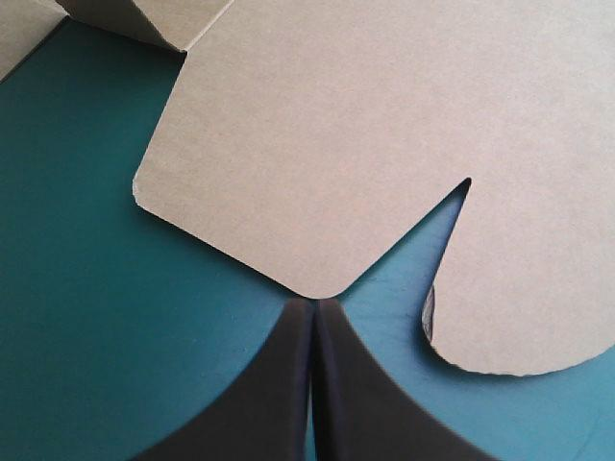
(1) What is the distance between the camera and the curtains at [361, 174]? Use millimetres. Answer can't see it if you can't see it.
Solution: can't see it
